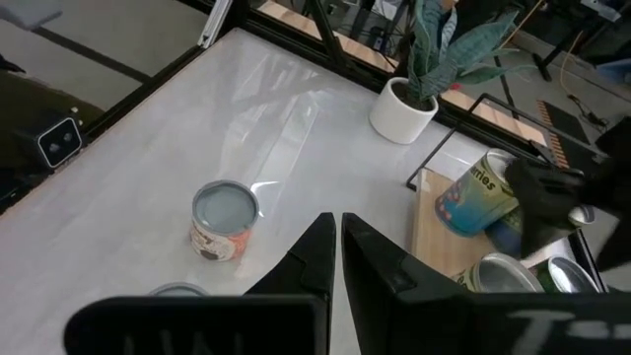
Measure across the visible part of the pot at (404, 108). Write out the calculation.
Real size ≈ 9.4 cm
Edges: (379, 96), (424, 128)
Apparent size = sqrt((424 - 379)^2 + (128 - 96)^2) = 55 px
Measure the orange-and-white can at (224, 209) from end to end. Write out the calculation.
Real size ≈ 8.3 cm
Edges: (223, 261), (226, 180)
Apparent size = sqrt((226 - 223)^2 + (261 - 180)^2) = 81 px
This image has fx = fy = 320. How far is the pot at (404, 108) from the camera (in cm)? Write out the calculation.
Depth = focal length * real size / apparent size = 320 * 9.4 / 55 = 54.7 cm
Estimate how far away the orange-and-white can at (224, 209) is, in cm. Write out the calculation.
Depth = focal length * real size / apparent size = 320 * 8.3 / 81 = 32.8 cm
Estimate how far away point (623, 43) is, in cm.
436.1
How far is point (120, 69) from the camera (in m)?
1.356
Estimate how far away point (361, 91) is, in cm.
64.6
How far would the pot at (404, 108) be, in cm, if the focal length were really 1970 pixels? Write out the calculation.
Depth = focal length * real size / apparent size = 1970 * 9.4 / 55 = 336.7 cm
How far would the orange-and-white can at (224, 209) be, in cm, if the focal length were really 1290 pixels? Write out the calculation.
Depth = focal length * real size / apparent size = 1290 * 8.3 / 81 = 132.2 cm
